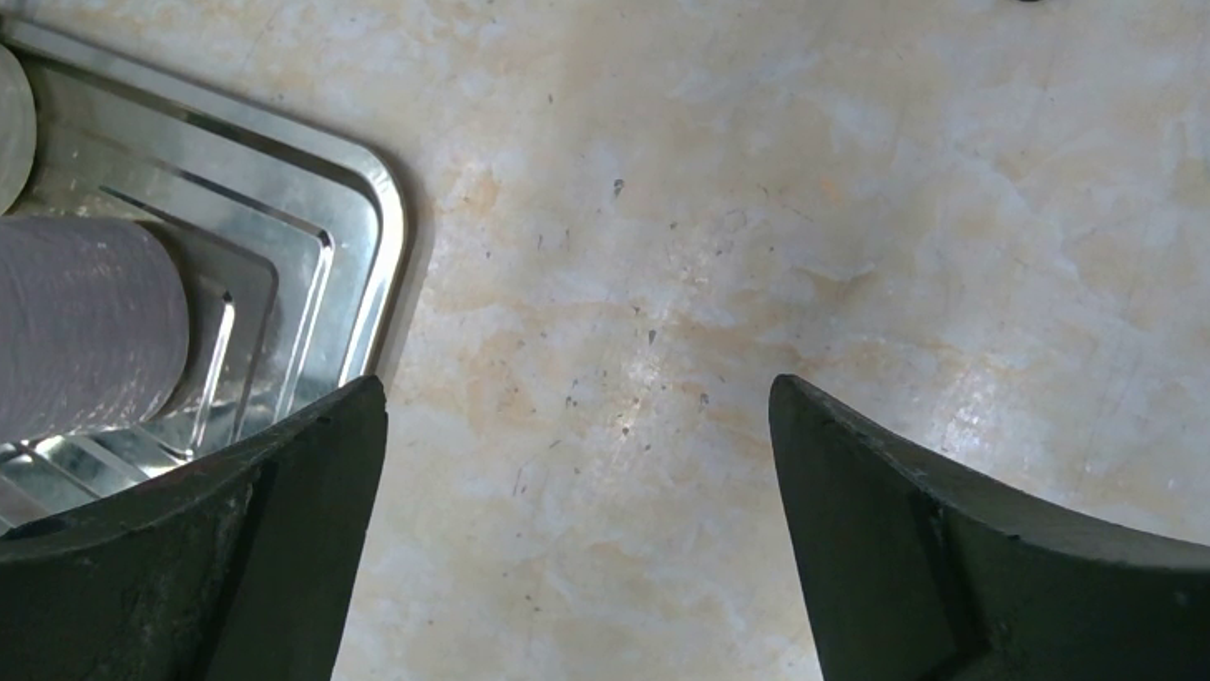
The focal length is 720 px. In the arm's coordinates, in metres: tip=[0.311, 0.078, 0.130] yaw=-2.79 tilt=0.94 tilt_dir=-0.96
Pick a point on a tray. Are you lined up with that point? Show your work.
Tray: pixel (271, 205)
Where the gripper would land if it went straight down: (690, 360)
Error right in the picture ≈ -0.189 m
Error up in the picture ≈ 0.065 m
Picture right, in the arm's axes = (cos(yaw), sin(yaw)) = (cos(-2.79), sin(-2.79)) = (-0.939, -0.344)
Picture up, in the arm's axes = (-sin(yaw), cos(yaw)) = (0.344, -0.939)
Move = error right × picture right + error up × picture up = -0.189 × (-0.939, -0.344) + 0.065 × (0.344, -0.939) = (0.200, 0.004) m
Goal = tip + move = (0.311, 0.078) + (0.200, 0.004) = (0.511, 0.082) m
Distance to move = √(0.200² + 0.004²) = 0.200 m
Lined up (within 0.02 m)? 0.200 ≥ 0.02, so no
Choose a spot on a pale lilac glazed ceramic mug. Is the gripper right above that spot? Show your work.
Pale lilac glazed ceramic mug: pixel (40, 323)
Where the gripper would land if it went straight down: (690, 360)
Error right in the picture ≈ -0.240 m
Error up in the picture ≈ 0.013 m
Picture right, in the arm's axes = (cos(yaw), sin(yaw)) = (cos(-2.79), sin(-2.79)) = (-0.939, -0.344)
Picture up, in the arm's axes = (-sin(yaw), cos(yaw)) = (0.344, -0.939)
Move = error right × picture right + error up × picture up = -0.240 × (-0.939, -0.344) + 0.013 × (0.344, -0.939) = (0.230, 0.070) m
Goal = tip + move = (0.311, 0.078) + (0.230, 0.070) = (0.541, 0.148) m
Distance to move = √(0.230² + 0.070²) = 0.240 m
Lined up (within 0.02 m)? 0.240 ≥ 0.02, so no
